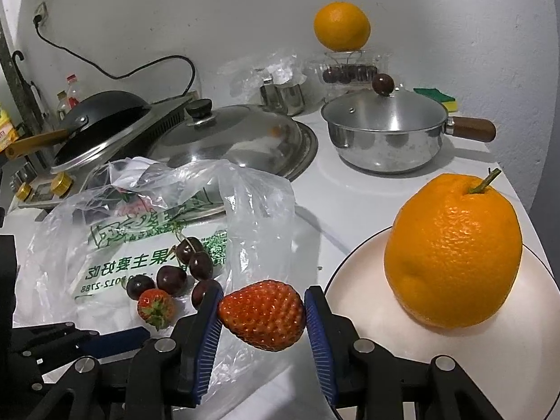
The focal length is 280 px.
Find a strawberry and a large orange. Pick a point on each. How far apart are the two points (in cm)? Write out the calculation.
Strawberry: pixel (266, 312), depth ≈ 10.7 cm
Large orange: pixel (452, 252), depth ≈ 11.1 cm
Difference across the image ≈ 9.3 cm
Depth difference = 11.1 - 10.7 = 0.4 cm
Distance = √(difference across the image² + depth difference²) = √(9.3² + 0.4²) = 9.3 cm
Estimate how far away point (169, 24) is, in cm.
54.6
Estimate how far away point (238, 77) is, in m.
0.606
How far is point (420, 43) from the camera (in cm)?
41.4
